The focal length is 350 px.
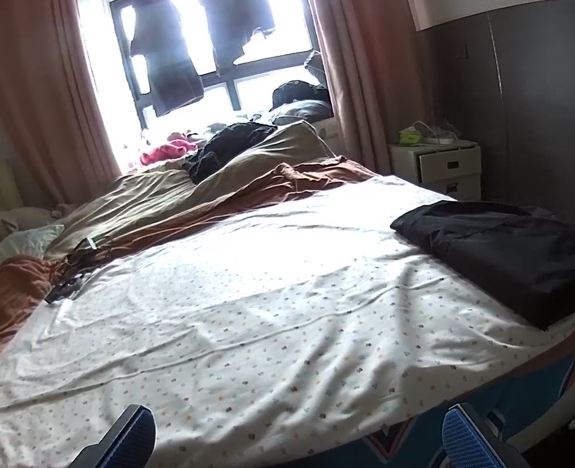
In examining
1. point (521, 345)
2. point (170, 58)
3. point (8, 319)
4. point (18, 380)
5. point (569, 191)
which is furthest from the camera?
point (170, 58)

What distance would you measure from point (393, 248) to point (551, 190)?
1.170m

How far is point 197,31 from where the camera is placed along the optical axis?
89.46 inches

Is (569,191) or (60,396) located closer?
(60,396)

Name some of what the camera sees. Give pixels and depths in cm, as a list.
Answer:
- dotted sheet (237, 327): 51.8 cm
- nightstand (448, 163): 161.0 cm
- folded black garment (518, 259): 41.7 cm

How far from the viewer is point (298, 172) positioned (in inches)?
51.89

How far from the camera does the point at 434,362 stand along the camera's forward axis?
35.1cm

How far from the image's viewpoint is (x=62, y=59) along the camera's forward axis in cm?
145.9

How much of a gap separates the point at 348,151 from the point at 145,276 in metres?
1.350

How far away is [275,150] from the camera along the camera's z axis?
1.463 meters

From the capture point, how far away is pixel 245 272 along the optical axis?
2.335ft

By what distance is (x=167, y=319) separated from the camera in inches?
23.65

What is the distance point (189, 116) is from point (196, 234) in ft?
5.791

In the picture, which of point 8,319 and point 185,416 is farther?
point 8,319

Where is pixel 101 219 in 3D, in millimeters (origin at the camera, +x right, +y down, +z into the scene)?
(-851, -104, 1442)

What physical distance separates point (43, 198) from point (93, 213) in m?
0.589

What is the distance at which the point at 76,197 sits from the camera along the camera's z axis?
1756 mm

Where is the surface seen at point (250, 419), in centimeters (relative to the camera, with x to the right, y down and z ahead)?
(-4.2, 19.9, 33.9)
